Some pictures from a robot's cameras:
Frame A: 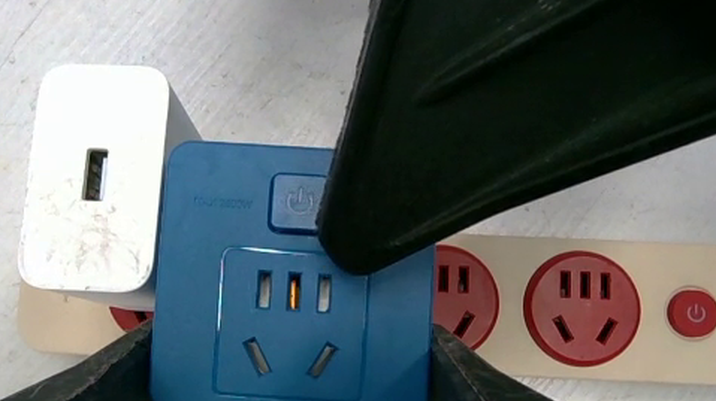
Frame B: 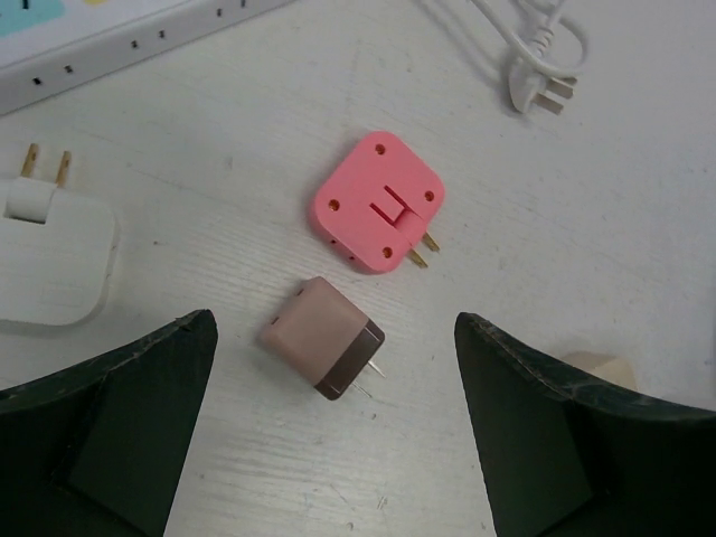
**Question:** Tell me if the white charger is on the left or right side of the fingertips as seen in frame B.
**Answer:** Left

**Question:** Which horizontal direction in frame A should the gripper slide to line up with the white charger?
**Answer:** Left

